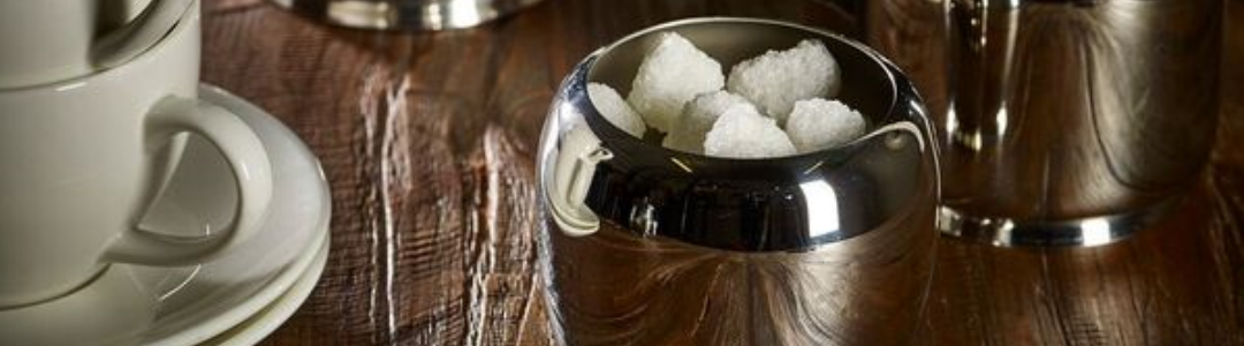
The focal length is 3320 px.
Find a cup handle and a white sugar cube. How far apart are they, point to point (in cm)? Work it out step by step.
Cup handle: pixel (243, 173), depth ≈ 76.8 cm
White sugar cube: pixel (787, 77), depth ≈ 76.7 cm
Offset across the image ≈ 12.7 cm
Depth offset = 76.8 − 76.7 = 0.1 cm
Distance = √(offset across the image² + depth offset²) = √(12.7² + 0.1²) = 12.7 cm
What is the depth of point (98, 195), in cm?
77.1
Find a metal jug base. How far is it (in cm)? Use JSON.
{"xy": [1051, 230], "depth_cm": 84.2}
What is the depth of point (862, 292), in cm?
75.2
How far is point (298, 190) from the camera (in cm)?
83.7
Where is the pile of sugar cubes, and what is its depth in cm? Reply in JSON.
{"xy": [734, 103], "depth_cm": 75.4}
